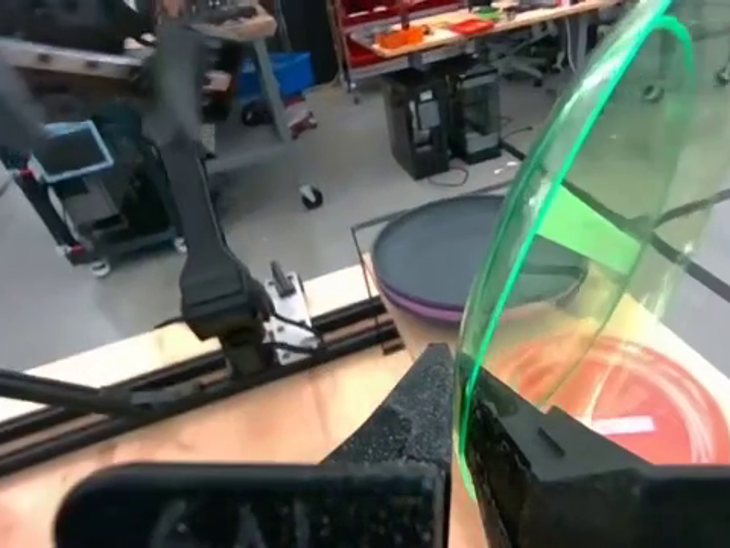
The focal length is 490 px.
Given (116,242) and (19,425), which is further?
(116,242)

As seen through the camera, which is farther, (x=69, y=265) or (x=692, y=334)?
(x=69, y=265)

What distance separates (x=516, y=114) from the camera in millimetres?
3451

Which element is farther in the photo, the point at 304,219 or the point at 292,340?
the point at 304,219

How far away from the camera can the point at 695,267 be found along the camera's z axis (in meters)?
1.890

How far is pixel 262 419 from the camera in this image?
578 mm

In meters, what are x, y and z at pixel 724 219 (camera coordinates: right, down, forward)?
(1.617, -0.242, 2.091)

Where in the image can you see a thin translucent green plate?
(578, 229)

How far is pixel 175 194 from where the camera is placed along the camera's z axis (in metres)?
0.530

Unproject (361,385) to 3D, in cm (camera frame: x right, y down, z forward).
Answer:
(-0.4, 13.3, 58.8)

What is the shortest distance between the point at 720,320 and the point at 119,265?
2.794 m

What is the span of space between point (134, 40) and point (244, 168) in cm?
348.1

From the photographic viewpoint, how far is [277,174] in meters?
3.394

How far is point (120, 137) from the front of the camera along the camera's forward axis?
2.375 meters

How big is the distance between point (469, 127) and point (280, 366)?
265.3 cm

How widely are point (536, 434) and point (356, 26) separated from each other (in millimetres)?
3743

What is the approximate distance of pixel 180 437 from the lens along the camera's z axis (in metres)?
0.581

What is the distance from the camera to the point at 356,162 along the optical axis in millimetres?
3320
